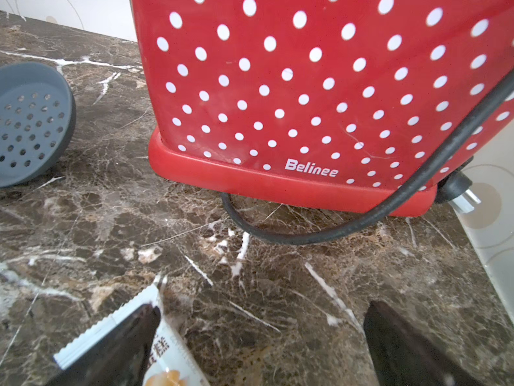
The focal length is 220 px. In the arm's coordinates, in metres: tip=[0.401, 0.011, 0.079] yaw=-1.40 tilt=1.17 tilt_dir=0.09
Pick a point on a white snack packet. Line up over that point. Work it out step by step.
White snack packet: pixel (162, 346)
Spot straight below the gripper: (246, 337)
Offset right in the image ≈ -0.049 m
Offset up in the image ≈ -0.008 m
Image right, in the arm's axes = (cos(yaw), sin(yaw)) = (cos(-1.40), sin(-1.40)) = (0.170, -0.985)
Image up, in the arm's axes = (-sin(yaw), cos(yaw)) = (0.985, 0.170)
Move = offset right · image right + offset up · image up = -0.049 · (0.170, -0.985) + (-0.008) · (0.985, 0.170) = (-0.016, 0.047) m
Goal = tip + move = (0.401, 0.011) + (-0.016, 0.047) = (0.385, 0.058) m
Distance to move = √((-0.016)² + 0.047²) = 0.050 m
Lined up before the move (within 0.02 m)? 0.050 ≥ 0.02, so no
